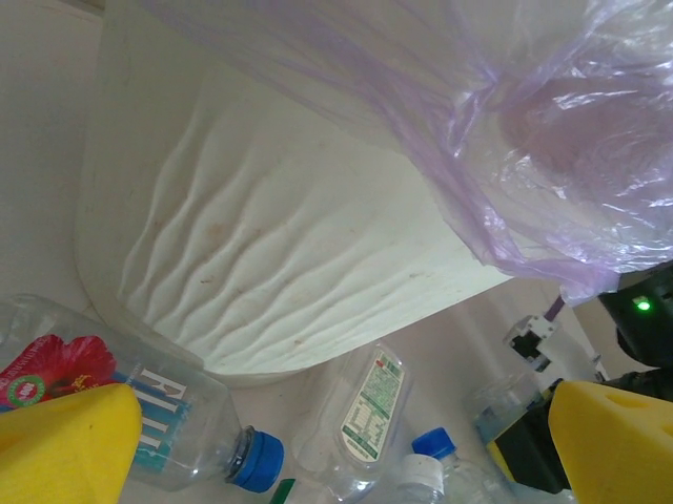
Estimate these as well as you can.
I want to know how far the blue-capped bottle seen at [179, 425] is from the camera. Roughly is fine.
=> 20 centimeters
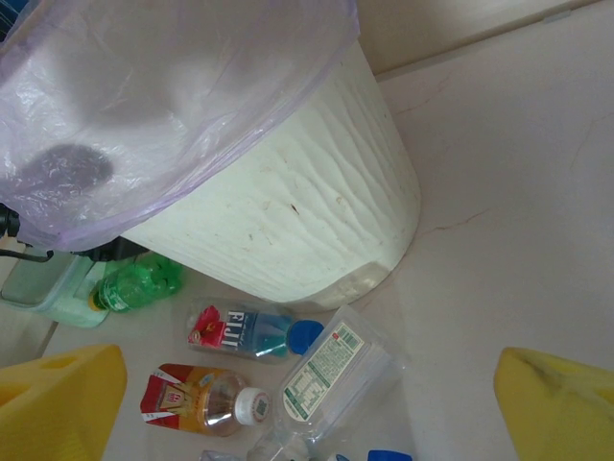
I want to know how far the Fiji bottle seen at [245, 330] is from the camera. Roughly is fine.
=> 34 centimeters
